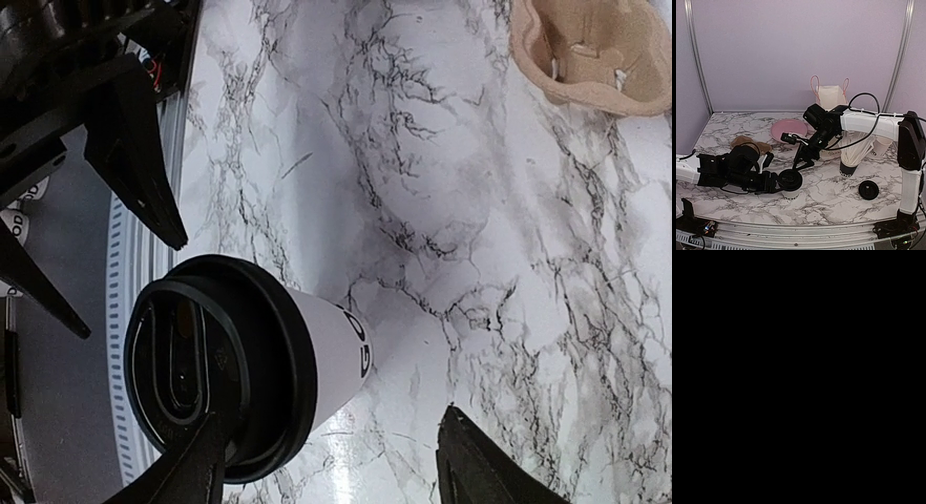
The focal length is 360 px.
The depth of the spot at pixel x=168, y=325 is 12.3 cm.
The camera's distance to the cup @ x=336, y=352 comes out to 14.0 cm.
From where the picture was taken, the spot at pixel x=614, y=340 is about 15.2 cm away.
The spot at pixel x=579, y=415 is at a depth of 15.2 cm.
